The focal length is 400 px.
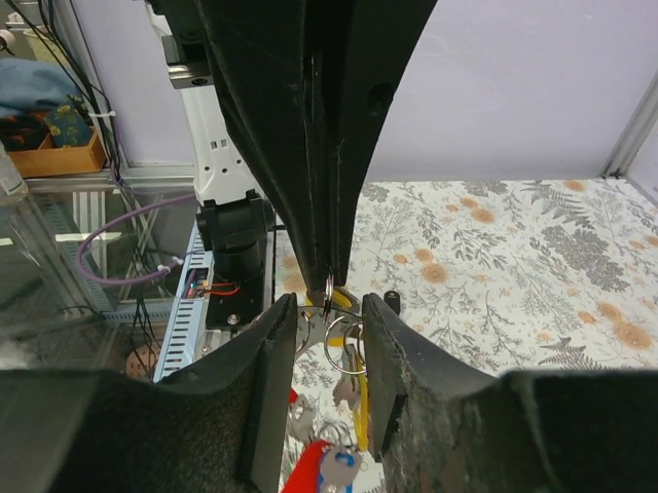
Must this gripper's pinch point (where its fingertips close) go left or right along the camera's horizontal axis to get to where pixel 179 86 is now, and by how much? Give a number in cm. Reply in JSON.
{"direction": "left", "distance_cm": 5.7}

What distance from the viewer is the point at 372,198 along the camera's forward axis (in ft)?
2.374

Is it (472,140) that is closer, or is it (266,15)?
(266,15)

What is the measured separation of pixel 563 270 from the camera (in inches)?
23.85

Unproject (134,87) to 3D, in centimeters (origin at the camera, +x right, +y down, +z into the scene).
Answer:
(-33.7, -27.8, 67.8)

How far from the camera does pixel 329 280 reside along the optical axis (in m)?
0.153

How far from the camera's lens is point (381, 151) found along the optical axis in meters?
0.802

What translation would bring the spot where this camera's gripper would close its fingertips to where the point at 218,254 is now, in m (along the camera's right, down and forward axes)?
(-0.145, -0.015, 0.367)

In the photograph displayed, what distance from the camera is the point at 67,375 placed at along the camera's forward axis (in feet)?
0.115

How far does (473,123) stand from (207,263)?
559 millimetres

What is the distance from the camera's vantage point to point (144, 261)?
1.949 feet

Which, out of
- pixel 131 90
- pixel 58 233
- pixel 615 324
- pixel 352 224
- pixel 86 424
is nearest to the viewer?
pixel 86 424

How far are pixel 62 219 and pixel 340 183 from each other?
69.6cm

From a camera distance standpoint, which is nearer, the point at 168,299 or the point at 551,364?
the point at 551,364

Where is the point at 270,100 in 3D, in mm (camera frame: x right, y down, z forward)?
(-15, -37, 99)

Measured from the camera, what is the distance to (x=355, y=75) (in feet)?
0.326

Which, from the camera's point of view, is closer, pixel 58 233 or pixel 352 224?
pixel 352 224

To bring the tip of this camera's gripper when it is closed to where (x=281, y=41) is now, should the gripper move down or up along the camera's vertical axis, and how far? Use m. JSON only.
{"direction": "up", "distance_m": 0.064}

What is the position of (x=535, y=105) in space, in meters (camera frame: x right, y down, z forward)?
(0.385, -0.278, 0.758)

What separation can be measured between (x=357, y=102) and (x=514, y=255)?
23.32 inches

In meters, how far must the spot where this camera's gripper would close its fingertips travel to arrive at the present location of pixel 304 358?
0.352

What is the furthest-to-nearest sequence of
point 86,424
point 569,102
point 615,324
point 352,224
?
point 569,102
point 615,324
point 352,224
point 86,424

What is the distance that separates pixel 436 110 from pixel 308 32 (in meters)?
0.717

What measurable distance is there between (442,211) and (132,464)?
70.8 cm

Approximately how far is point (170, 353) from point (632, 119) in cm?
93.2

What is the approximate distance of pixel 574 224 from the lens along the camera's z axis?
691mm

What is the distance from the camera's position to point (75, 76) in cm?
64.1
